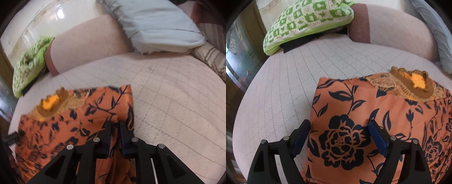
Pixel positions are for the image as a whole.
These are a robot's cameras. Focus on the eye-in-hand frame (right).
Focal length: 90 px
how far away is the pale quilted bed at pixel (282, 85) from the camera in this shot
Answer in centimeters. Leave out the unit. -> 22.9
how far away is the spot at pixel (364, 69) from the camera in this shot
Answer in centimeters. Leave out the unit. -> 22.4
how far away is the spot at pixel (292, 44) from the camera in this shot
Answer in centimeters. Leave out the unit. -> 33.7
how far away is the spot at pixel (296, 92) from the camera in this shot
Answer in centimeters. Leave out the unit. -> 20.4
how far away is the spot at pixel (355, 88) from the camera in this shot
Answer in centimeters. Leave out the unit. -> 13.6
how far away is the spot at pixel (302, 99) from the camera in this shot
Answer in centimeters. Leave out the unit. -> 19.0
